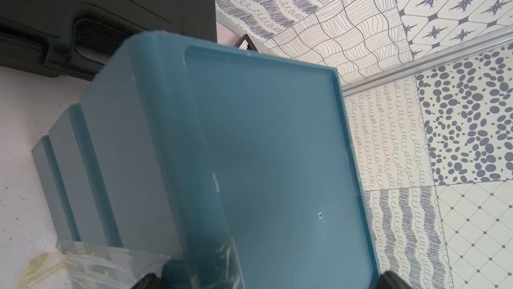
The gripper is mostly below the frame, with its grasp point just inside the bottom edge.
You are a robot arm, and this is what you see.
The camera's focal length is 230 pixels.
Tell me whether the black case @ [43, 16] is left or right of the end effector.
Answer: left
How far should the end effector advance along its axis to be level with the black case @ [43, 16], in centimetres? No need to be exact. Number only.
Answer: 15
